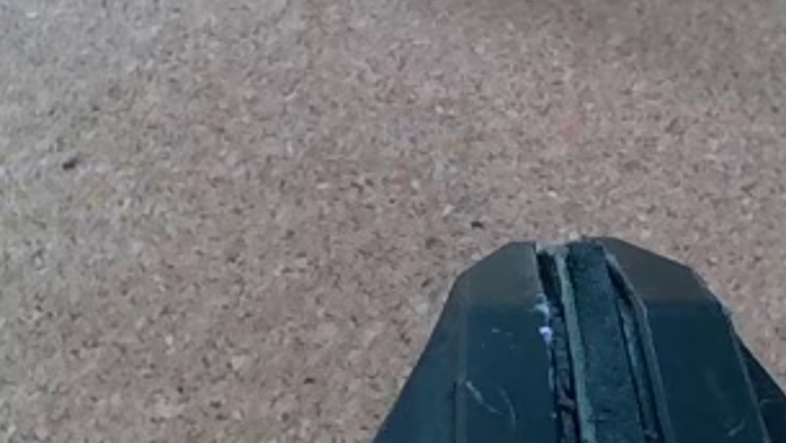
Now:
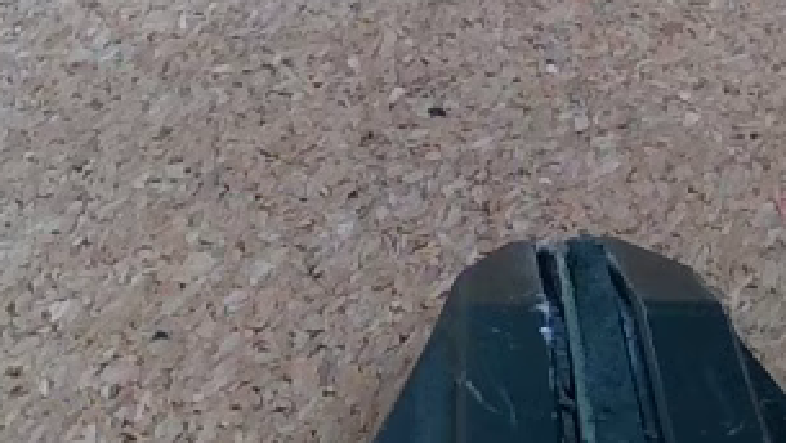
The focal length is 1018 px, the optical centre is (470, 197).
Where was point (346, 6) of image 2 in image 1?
[406, 139]
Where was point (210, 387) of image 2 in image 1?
[346, 414]
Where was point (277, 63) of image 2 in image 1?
[361, 182]
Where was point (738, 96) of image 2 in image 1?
[676, 219]
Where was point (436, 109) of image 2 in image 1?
[476, 222]
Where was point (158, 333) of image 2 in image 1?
[299, 384]
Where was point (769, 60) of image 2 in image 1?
[696, 192]
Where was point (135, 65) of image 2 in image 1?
[260, 181]
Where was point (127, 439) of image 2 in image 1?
out of view
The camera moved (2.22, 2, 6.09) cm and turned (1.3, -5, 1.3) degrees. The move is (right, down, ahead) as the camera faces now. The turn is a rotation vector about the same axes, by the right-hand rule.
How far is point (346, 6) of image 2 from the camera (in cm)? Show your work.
In image 1: (406, 139)
Lens distortion: small
Without the rotation = (406, 139) rotated by (-1.3, 5, -1.3) degrees = (494, 163)
Shift in y = 163 - 6 = 157 px
Pixels from centre = 163 - 197 = -34 px
Depth = (focal length * move down - pixels from centre * move ahead) / shift = (1018 * 2 - (-34) * 6.09) / 157 = (2036 - (-207.06)) / 157 = 2243.06 / 157 = 14.3 cm
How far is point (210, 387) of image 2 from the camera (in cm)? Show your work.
In image 1: (346, 414)
Lens distortion: small
Without the rotation = (346, 414) rotated by (-1.3, 5, -1.3) degrees = (440, 439)
Shift in x = 440 - 210 = 230 px
Pixels from centre = 440 - 470 = -30 px
Depth = (focal length * move right - pixels from centre * move ahead) / shift = (1018 * 2.22 - (-30) * 6.09) / 230 = (2259.96 - (-182.7)) / 230 = 2442.66 / 230 = 10.6 cm
